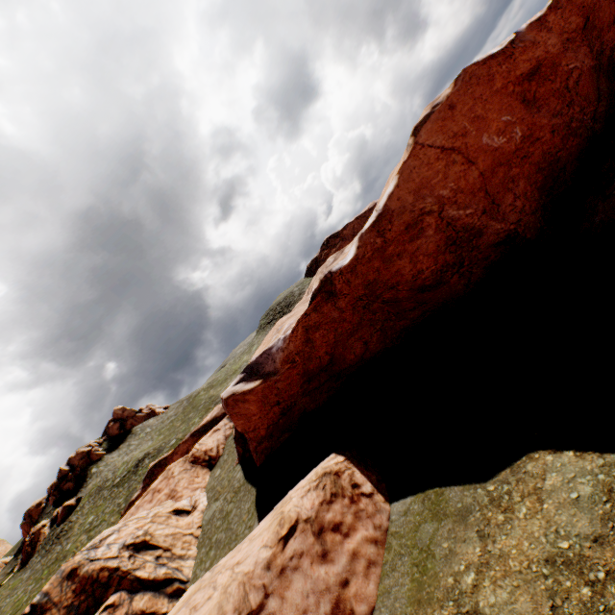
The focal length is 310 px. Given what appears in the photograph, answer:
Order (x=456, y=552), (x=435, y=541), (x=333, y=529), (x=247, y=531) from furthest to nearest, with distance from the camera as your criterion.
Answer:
(x=247, y=531) → (x=333, y=529) → (x=435, y=541) → (x=456, y=552)

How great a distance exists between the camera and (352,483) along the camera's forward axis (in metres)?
12.3

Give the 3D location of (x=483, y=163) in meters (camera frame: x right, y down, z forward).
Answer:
(8.71, -7.10, 15.19)

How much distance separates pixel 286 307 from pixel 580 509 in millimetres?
55045

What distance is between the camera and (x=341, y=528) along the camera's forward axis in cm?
1105

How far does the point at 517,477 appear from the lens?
8.86 meters

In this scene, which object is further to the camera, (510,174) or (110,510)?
(110,510)

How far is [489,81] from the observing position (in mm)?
15602

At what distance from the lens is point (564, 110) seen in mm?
16391

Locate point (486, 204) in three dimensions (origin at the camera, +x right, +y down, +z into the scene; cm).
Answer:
(893, -515, 1533)

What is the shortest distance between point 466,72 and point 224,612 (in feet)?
81.9

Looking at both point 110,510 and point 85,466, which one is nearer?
point 110,510

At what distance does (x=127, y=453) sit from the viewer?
194 ft

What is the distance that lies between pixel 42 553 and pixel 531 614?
65.9 meters

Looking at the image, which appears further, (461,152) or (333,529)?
(461,152)

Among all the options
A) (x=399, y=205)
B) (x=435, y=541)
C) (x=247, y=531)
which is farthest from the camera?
(x=247, y=531)

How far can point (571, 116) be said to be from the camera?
53.9 ft

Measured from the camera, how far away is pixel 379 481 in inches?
488

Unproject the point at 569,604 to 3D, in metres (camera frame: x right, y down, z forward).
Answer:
(5.40, 6.14, 6.34)

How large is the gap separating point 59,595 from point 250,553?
47.7 ft

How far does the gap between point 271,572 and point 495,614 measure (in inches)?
266

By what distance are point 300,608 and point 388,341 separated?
43.8 feet

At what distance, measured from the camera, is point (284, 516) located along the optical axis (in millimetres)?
11891
